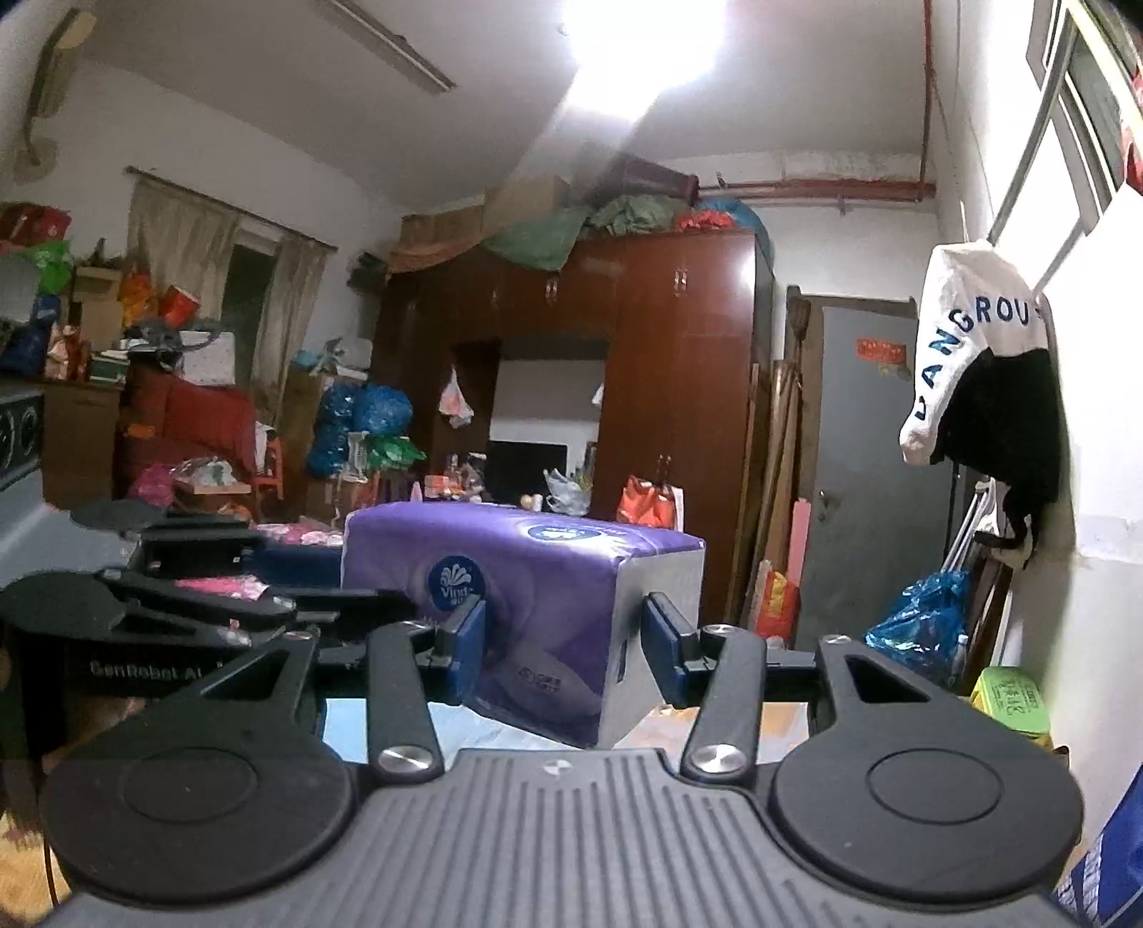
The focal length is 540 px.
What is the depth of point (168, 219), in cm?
247.4
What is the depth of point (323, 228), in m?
3.554
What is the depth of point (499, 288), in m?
3.147
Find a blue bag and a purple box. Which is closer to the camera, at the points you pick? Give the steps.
Blue bag: pixel (922, 629), depth ≈ 124.0 cm
Purple box: pixel (565, 672), depth ≈ 12.7 cm
Comparison: 12.7 < 124.0
Answer: purple box
